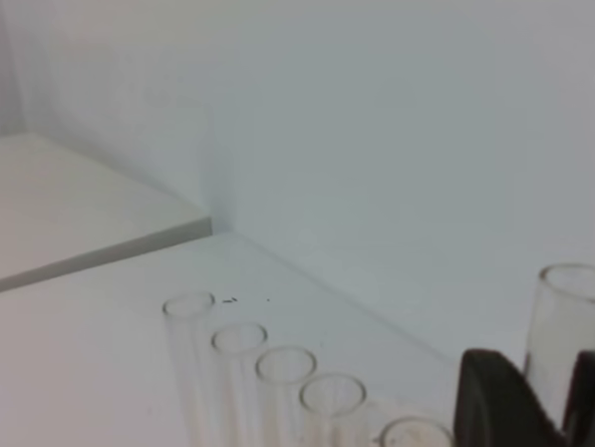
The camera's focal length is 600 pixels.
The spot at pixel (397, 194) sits 41.1 centimeters from the camera.
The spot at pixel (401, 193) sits 40.8 centimeters from the camera.
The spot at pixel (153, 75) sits 69.0 centimeters from the camera.
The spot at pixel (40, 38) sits 102.5 centimeters from the camera.
